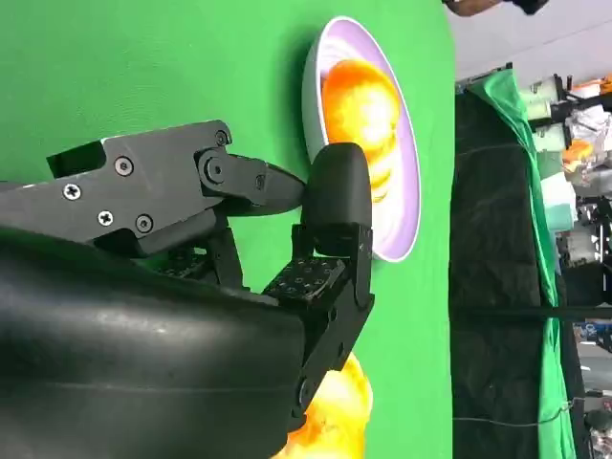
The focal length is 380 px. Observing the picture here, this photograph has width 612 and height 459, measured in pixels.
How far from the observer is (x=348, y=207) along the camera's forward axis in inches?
4.96

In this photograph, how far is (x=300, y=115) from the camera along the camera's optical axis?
27.6cm

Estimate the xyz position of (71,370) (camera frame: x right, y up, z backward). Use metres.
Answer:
(-0.029, -0.017, -0.045)

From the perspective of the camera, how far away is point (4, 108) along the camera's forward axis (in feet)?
0.40

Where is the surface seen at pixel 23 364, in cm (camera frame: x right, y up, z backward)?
(-3.2, -1.5, -4.3)

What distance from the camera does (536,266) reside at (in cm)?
98.8

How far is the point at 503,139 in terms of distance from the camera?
1159mm

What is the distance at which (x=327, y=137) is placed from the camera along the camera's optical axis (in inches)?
10.32

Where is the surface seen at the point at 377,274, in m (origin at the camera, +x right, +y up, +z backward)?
(0.066, -0.039, -0.351)

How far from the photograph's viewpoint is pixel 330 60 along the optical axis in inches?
12.08

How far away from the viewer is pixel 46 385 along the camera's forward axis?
44mm

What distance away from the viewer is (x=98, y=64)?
5.94 inches
